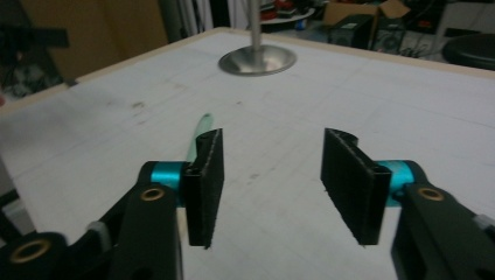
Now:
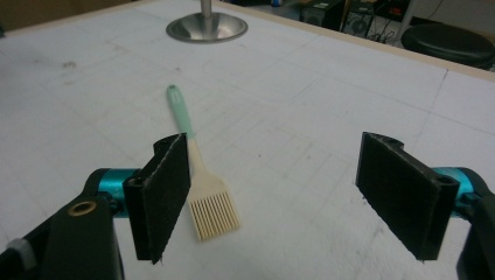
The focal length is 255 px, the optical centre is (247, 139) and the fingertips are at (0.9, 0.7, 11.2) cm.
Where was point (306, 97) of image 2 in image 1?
[376, 125]
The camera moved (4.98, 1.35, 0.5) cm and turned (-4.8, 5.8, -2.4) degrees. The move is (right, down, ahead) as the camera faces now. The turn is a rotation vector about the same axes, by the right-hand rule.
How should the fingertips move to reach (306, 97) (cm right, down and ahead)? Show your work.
Match in image 1: (376, 125)
Lens distortion: small
Corrected for the turn = (376, 125) rotated by (4.8, -5.8, 2.4) degrees = (347, 109)
Parallax in x = 347 - 306 = 41 px
Pixels from centre = 347 - 247 = 100 px
Depth = (focal length × move right - pixels from centre × move ahead) / parallax = (255 × 4.98 - 100 × 0.5) / 41 = (1269.9 - 50) / 41 = 1219.9 / 41 = 29.8 cm
Right of the camera = (x - centre x) × depth / focal length = (306 - 247) × 29.8 / 255 = 6.9 cm
Down from the camera = (y - centre y) × depth / focal length = (97 - 139) × 29.8 / 255 = -4.9 cm
Offset = (right, down, depth) - fingertips = (6.9, -4.9, 29.8) - (0.9, 0.7, 11.2) = (6.0, -5.6, 18.6) cm
Would the fingertips close on that exact spot? no
